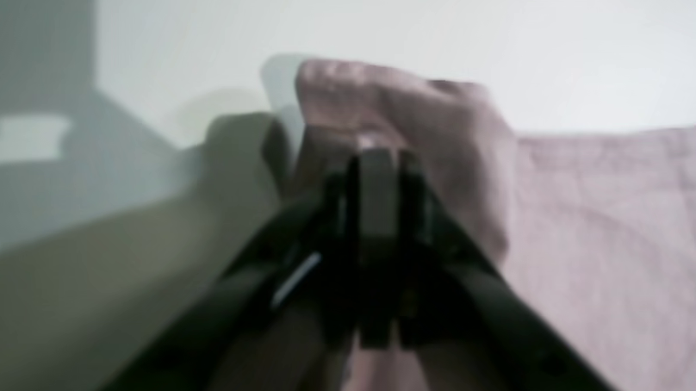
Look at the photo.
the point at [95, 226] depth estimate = 131 millimetres
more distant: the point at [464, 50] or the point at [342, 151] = the point at [464, 50]
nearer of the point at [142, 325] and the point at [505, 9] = the point at [142, 325]
